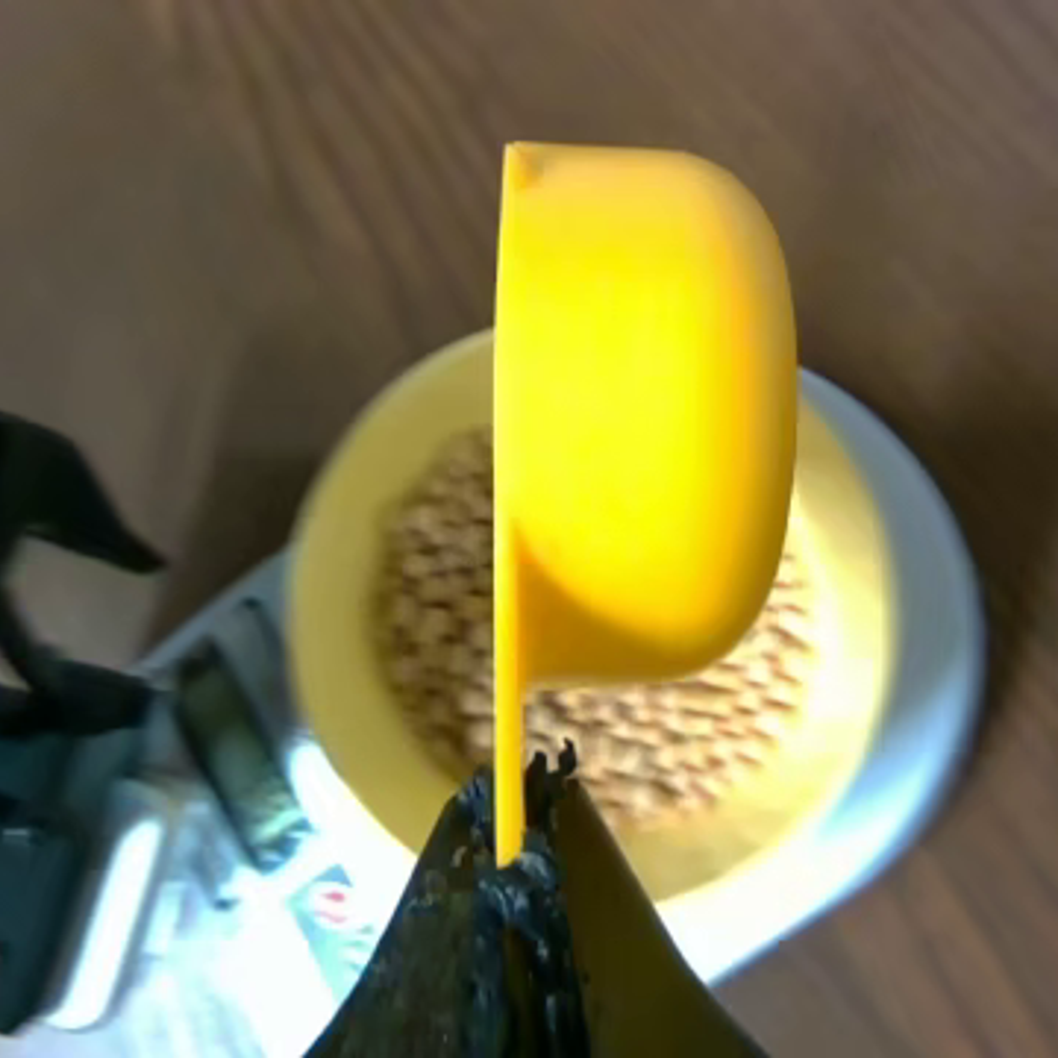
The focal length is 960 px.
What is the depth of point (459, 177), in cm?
31.4
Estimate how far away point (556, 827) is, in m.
0.082
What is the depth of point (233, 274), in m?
0.326
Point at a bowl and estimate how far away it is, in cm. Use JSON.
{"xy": [689, 853], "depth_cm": 18.7}
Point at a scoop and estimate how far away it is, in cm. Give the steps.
Position in the image: (645, 289)
Endpoints: (498, 504), (786, 504)
Size in the image = 786 - 498 = 288 px
Real size: about 2.9 cm
Distance = focal length * real size / size in the image = 960 * 2.9 / 288 = 9.7 cm
